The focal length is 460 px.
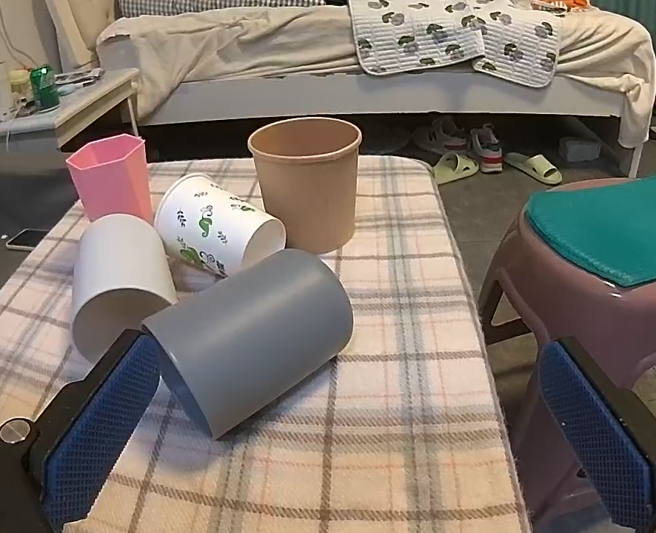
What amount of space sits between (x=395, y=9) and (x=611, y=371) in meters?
1.23

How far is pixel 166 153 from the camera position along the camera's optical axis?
1.58m

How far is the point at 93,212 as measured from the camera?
33.8cm

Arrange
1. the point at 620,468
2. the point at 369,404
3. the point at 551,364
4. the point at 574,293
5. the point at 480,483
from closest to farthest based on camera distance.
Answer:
the point at 620,468
the point at 551,364
the point at 480,483
the point at 369,404
the point at 574,293

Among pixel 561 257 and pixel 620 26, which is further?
pixel 620 26

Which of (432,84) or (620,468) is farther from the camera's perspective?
(432,84)

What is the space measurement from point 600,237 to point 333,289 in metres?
0.34

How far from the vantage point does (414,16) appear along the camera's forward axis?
1.21m

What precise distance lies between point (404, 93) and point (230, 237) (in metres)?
1.17

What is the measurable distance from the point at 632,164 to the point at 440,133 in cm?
76.8

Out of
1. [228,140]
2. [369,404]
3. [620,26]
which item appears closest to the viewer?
[369,404]

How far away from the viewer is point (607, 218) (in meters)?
0.45

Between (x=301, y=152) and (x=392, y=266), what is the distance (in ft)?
0.41

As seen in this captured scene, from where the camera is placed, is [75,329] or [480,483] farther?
[75,329]

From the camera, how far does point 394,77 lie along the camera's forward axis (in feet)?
4.23

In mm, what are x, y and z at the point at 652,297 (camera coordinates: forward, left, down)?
(355, -306, 40)

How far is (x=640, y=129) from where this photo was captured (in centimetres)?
127.3

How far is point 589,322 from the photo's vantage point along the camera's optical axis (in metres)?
0.39

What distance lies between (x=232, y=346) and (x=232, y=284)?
0.126 feet

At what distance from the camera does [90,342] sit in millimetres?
248

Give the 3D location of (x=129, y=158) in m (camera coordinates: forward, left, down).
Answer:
(0.318, 0.152, -0.078)

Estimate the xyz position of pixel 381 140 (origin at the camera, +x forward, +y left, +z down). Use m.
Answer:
(1.665, -0.201, -0.473)

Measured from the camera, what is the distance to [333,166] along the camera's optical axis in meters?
0.32
